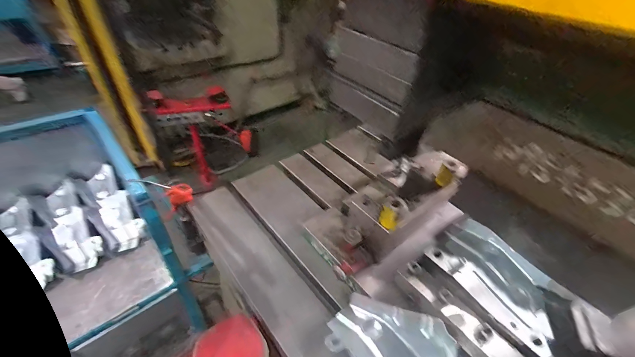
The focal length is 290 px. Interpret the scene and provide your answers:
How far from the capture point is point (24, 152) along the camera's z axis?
0.919m

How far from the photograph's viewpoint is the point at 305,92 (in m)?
2.436

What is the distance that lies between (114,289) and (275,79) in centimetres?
170.9

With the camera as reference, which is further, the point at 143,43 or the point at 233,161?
the point at 233,161

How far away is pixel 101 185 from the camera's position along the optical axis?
1.098 meters

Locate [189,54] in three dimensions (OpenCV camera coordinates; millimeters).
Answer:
(-737, -713, 1655)

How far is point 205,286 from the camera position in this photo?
4.942 feet

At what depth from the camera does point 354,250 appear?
0.633m

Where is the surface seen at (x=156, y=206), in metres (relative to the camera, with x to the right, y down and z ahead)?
(-0.423, 0.072, 0.754)

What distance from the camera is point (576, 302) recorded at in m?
0.545

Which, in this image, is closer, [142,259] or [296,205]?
[296,205]

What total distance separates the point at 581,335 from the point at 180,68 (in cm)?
191.9

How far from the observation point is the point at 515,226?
404mm

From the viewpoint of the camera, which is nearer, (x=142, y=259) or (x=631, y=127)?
(x=631, y=127)

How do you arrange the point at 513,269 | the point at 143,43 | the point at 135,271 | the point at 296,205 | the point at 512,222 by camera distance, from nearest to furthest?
the point at 512,222 → the point at 513,269 → the point at 296,205 → the point at 135,271 → the point at 143,43

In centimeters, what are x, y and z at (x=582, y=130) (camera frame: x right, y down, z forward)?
(24.8, -4.5, 26.9)

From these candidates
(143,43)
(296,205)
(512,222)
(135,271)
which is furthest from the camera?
(143,43)

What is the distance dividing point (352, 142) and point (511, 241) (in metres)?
0.662

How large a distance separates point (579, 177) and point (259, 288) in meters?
0.568

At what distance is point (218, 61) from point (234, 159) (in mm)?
790

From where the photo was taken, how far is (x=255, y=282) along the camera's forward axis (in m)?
0.628

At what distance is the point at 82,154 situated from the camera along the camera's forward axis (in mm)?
1031

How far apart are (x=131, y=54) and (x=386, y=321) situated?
1.692 m
